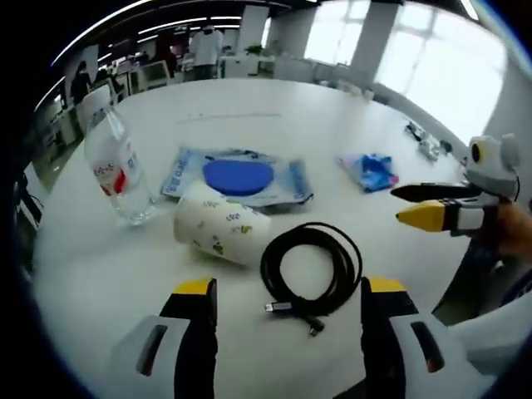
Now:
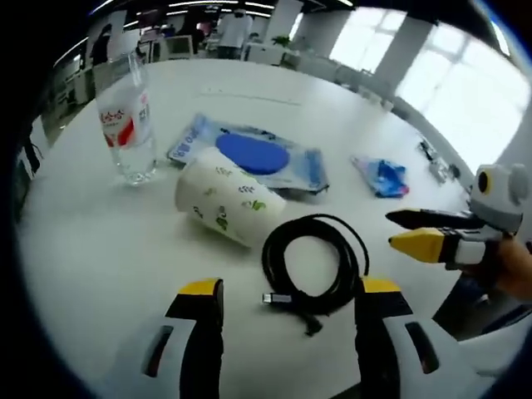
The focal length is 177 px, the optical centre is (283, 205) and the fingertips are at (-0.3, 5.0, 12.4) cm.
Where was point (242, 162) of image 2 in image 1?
[229, 187]
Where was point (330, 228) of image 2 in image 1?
[322, 233]
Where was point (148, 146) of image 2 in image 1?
[142, 187]
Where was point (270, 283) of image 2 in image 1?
[271, 294]
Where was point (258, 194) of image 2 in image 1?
[244, 219]
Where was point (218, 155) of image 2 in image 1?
[204, 189]
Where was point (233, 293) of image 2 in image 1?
[237, 307]
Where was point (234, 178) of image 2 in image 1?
[221, 208]
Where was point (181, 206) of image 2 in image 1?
[181, 238]
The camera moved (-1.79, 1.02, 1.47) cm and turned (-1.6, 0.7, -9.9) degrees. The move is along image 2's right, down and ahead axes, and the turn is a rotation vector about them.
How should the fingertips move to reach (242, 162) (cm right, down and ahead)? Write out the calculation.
In image 1: (229, 187)
Lens distortion: small
Corrected for the turn = (229, 187) rotated by (1.6, -0.7, 9.9) degrees = (231, 173)
Shift in x = 231 - 242 = -11 px
Pixels from centre = 231 - 283 = -52 px
Depth = (focal length * move right - pixels from centre * move ahead) / shift = (177 * (-1.79) - (-52) * 1.47) / (-11) = (-316.83 - (-76.44)) / (-11) = -240.39 / (-11) = 21.9 cm
Right of the camera ~ -5.4 cm
Down from the camera ~ -5.5 cm
From the fingertips = (right, down, depth) - fingertips = (-5.4, -5.5, 21.9) - (-0.3, 5.0, 12.4) = (-5.1, -10.5, 9.5) cm
Between the fingers? no
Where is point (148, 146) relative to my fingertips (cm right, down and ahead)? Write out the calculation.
In image 1: (142, 187)
Lens distortion: too large to triangulate
Depth ~ 14.0 cm
Right of the camera ~ -14.6 cm
Down from the camera ~ -6.3 cm
From the fingertips = (right, down, depth) - fingertips = (-14.6, -6.3, 14.0) - (-0.3, 5.0, 12.4) = (-14.3, -11.3, 1.6) cm
Between the fingers? no
